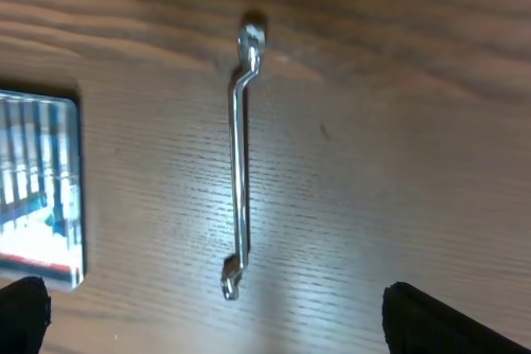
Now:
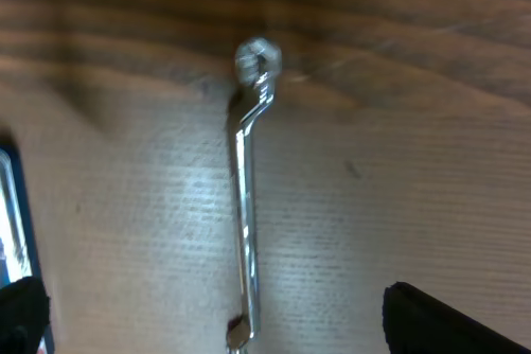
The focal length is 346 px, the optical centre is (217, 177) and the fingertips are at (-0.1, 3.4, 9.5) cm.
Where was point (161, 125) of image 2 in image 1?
[183, 89]
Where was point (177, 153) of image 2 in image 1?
[193, 111]
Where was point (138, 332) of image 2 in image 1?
[152, 261]
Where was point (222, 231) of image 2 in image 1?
[222, 177]
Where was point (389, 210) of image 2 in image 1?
[355, 169]
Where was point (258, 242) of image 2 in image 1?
[250, 189]
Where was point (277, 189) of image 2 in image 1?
[266, 144]
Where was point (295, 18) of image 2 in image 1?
[282, 14]
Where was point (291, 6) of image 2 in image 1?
[279, 5]
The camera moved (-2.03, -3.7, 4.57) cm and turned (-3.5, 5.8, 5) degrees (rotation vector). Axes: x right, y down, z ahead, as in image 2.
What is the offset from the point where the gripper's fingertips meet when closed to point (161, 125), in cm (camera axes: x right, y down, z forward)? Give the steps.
In image 1: (183, 89)
Lens distortion: small
With the camera's turn undone = (183, 89) rotated by (3.5, -5.8, -5) degrees = (137, 69)
Disparity in y = 69 - 125 = -56 px
Pixels from centre = 69 - 177 = -108 px
Depth = (focal length × move down - pixels from centre × move ahead) / disparity = (346 × (-3.7) - (-108) × 4.57) / (-56) = (-1280.2 - (-493.56)) / (-56) = -786.64 / (-56) = 14.0 cm
Right of the camera = (x - centre x) × depth / focal length = (161 - 217) × 14.0 / 346 = -2.3 cm
Down from the camera = (y - centre y) × depth / focal length = (125 - 177) × 14.0 / 346 = -2.1 cm
Offset = (right, down, depth) - fingertips = (-2.3, -2.1, 14.0) - (-0.1, 3.4, 9.5) = (-2.2, -5.5, 4.5) cm
Would closing now pinch that exact spot? no
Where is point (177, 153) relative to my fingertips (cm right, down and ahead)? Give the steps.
In image 1: (193, 111)
Lens distortion: small
With the camera's turn undone = (193, 111) rotated by (3.5, -5.8, -5) degrees = (150, 92)
Disparity in y = 92 - 153 = -61 px
Pixels from centre = 92 - 177 = -85 px
Depth = (focal length × move down - pixels from centre × move ahead) / disparity = (346 × (-3.7) - (-85) × 4.57) / (-61) = (-1280.2 - (-388.45)) / (-61) = -891.75 / (-61) = 14.6 cm
Right of the camera = (x - centre x) × depth / focal length = (177 - 217) × 14.6 / 346 = -1.7 cm
Down from the camera = (y - centre y) × depth / focal length = (153 - 177) × 14.6 / 346 = -1.0 cm
Offset = (right, down, depth) - fingertips = (-1.7, -1.0, 14.6) - (-0.1, 3.4, 9.5) = (-1.6, -4.4, 5.1) cm
Would closing now pinch that exact spot? no
